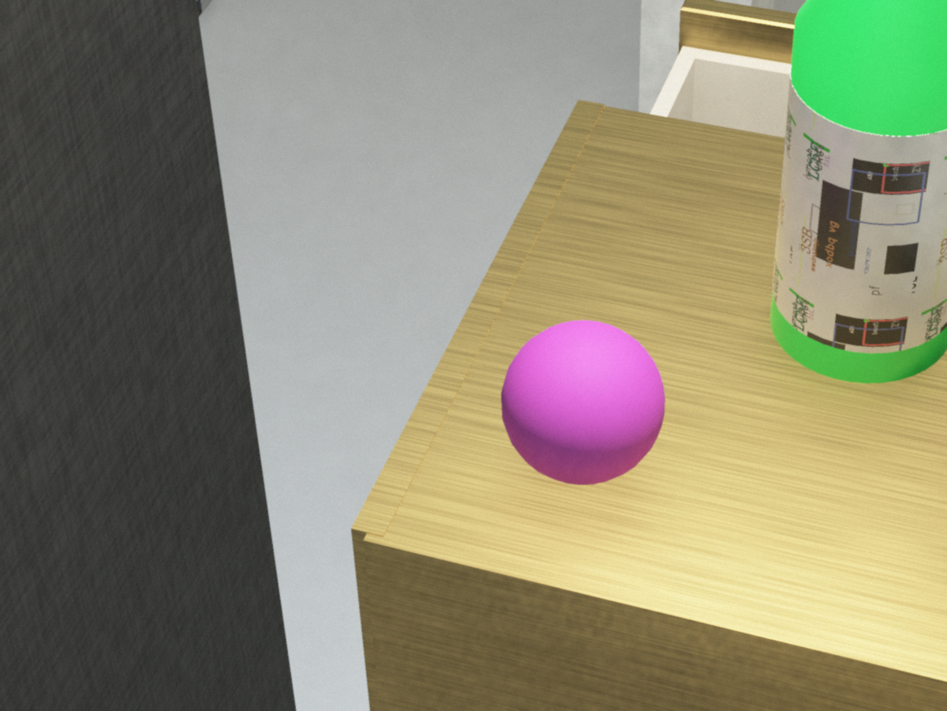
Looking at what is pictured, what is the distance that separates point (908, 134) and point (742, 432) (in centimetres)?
12.6

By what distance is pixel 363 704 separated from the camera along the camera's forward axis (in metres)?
2.25

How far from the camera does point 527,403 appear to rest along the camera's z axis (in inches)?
27.93

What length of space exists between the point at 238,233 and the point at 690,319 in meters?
2.08

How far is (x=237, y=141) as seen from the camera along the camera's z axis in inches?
117.98

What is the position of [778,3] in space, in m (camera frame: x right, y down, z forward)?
(0.465, -0.535, 3.214)

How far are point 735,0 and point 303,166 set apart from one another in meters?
0.64

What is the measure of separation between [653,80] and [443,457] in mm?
2255

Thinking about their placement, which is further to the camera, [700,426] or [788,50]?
[788,50]

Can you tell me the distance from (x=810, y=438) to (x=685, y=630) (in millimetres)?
97

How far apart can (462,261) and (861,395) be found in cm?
202.7

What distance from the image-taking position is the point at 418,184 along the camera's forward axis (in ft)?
9.55

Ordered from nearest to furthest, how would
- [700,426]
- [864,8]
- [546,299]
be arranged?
[864,8] < [700,426] < [546,299]

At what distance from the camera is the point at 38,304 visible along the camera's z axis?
1330 mm

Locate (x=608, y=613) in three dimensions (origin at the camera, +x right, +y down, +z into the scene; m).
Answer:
(0.045, 0.086, 0.705)

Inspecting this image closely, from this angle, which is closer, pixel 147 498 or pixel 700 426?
pixel 700 426

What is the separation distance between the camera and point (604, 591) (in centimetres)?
70.4

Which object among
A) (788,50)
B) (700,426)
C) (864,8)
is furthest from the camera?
(788,50)

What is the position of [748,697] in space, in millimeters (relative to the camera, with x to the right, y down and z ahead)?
(93, 115, 710)

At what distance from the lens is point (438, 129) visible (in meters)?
3.00

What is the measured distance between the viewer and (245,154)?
9.757 feet

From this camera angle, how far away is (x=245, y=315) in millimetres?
2718
